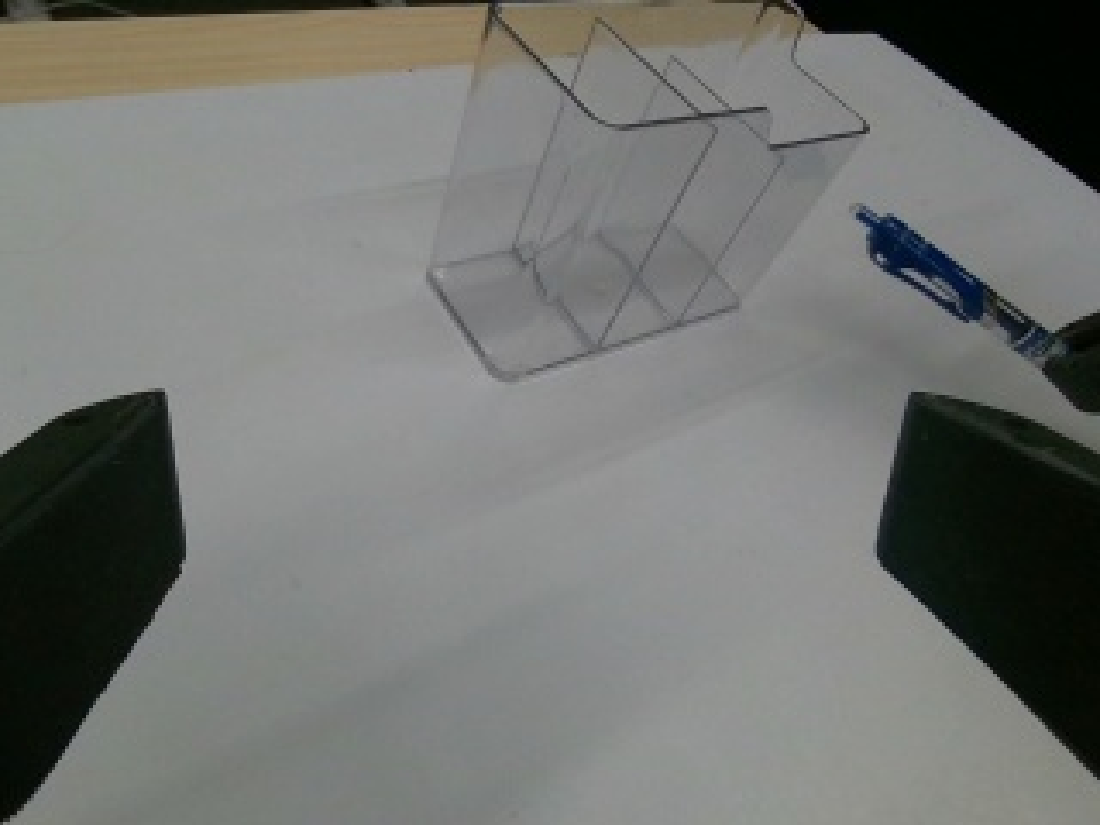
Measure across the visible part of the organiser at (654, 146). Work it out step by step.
Real span: about 13.2 cm
Edge pixels: (447, 191), (821, 186)
Span in the image = sqrt((821 - 447)^2 + (191 - 186)^2) = 374 px
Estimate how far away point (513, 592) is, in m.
0.21
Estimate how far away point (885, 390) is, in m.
0.31
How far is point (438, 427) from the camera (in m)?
0.24
